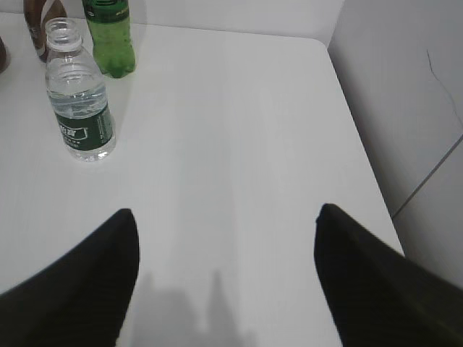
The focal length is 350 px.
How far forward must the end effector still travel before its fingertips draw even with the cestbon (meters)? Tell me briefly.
Around 0.259 m forward.
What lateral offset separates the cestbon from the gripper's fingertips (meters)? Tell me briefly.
0.148 m to the left, roughly.
